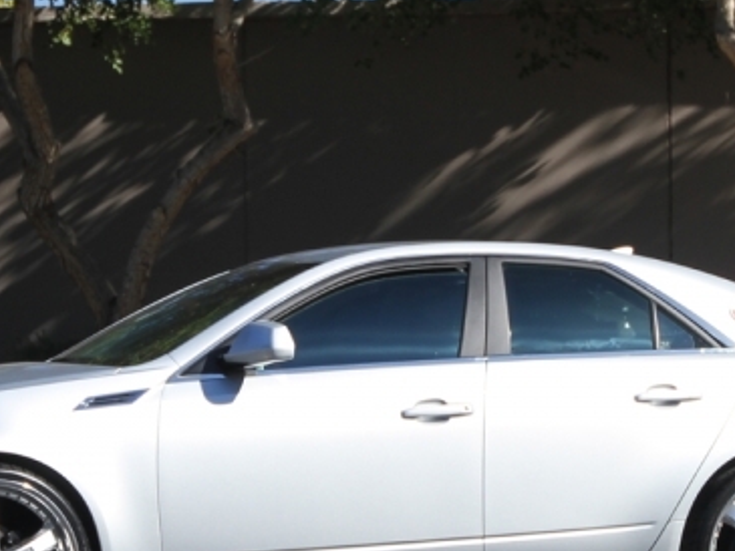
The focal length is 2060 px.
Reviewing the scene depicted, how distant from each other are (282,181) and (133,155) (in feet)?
4.17

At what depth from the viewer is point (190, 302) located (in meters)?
8.22

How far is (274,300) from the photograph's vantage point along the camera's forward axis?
7681 mm

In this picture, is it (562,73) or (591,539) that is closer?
(591,539)

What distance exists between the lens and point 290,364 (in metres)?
7.57

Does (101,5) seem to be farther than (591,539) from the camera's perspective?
Yes

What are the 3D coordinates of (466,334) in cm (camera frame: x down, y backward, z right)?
(23, -780, 37)

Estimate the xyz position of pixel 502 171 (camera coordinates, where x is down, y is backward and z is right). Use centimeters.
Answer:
(-86, -1715, 112)

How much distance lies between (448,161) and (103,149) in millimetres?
2889

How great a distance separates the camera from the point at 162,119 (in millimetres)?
17242

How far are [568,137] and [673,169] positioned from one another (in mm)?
905

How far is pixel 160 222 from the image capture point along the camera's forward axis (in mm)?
15628

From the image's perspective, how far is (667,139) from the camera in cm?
1708

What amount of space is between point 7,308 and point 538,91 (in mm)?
4828

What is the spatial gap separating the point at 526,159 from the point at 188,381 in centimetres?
997

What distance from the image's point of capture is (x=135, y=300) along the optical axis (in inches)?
619

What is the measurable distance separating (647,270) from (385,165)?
9.14 m

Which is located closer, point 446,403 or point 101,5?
point 446,403

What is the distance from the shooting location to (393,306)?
7831mm

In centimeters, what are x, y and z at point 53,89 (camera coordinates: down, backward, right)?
(-157, -1727, -264)

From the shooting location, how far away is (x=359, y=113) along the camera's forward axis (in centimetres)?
1718
